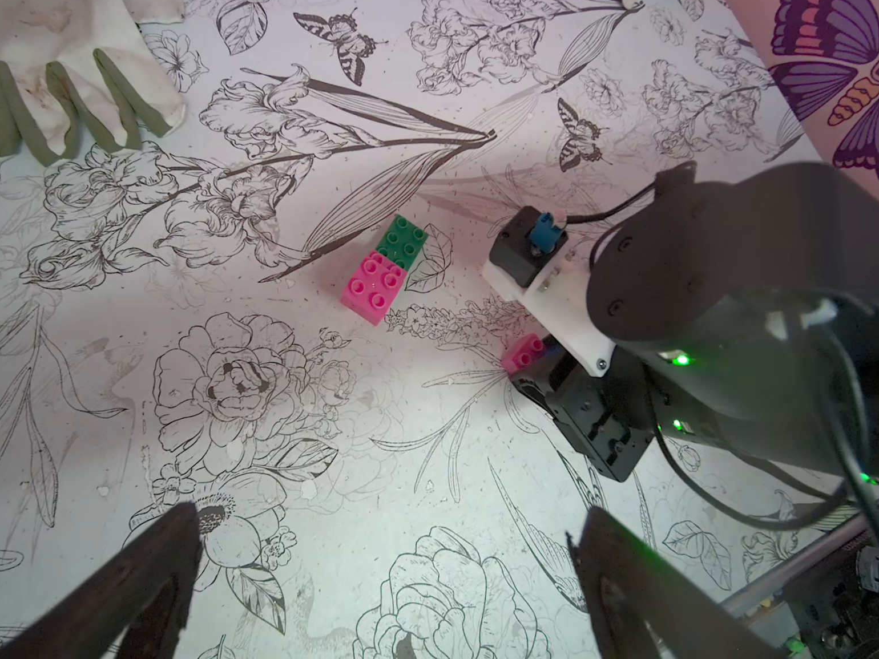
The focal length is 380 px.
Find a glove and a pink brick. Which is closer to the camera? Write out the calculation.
Glove: pixel (52, 61), depth ~ 30.2 cm
Pink brick: pixel (376, 282), depth ~ 25.5 cm
Depths: 25.5 < 30.2
Closer to the camera: pink brick
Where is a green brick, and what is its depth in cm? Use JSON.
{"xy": [403, 239], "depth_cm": 31.2}
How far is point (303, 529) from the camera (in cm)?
25.8
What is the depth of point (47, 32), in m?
0.31
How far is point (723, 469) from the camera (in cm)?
33.6
